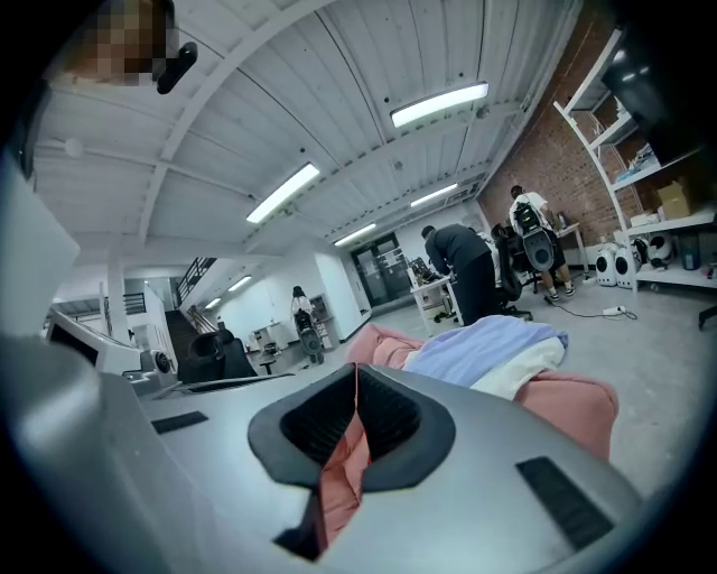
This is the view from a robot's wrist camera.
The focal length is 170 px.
point (411,222) depth (from camera): 4.81 m.
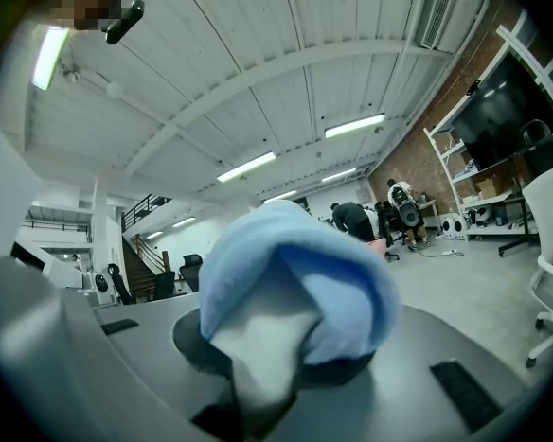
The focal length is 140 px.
point (152,200) depth (from camera): 4.78 m.
